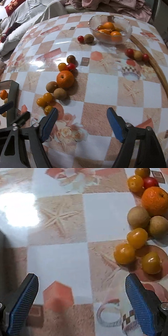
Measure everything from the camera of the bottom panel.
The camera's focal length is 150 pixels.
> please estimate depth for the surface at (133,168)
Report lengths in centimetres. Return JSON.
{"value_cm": 19.1}
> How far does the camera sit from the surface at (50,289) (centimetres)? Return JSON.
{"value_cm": 14.8}
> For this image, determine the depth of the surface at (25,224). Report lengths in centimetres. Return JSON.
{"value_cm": 16.6}
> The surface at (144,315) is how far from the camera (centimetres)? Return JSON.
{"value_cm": 7.7}
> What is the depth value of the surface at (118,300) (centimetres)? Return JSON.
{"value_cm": 14.6}
